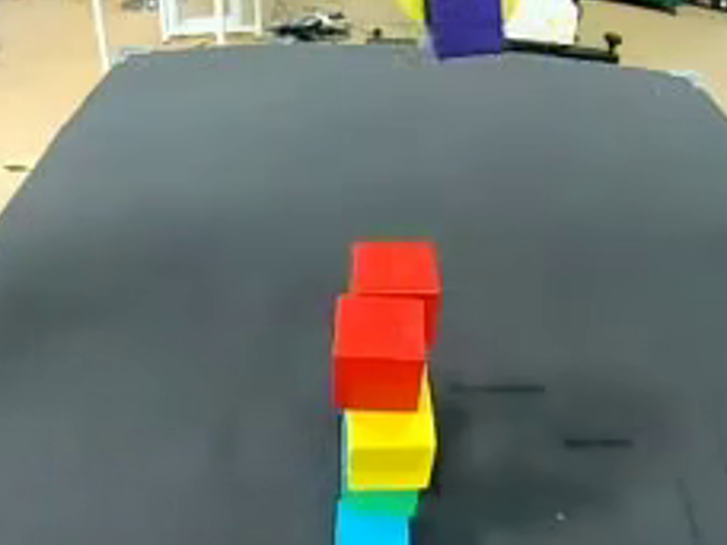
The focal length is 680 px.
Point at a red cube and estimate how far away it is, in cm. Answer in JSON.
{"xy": [374, 345], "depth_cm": 22.6}
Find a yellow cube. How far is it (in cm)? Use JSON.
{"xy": [390, 447], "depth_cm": 23.5}
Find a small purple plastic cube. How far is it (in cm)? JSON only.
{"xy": [467, 27], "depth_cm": 26.0}
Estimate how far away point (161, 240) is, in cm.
44.6
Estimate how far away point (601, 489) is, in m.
0.33
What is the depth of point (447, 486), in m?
0.33
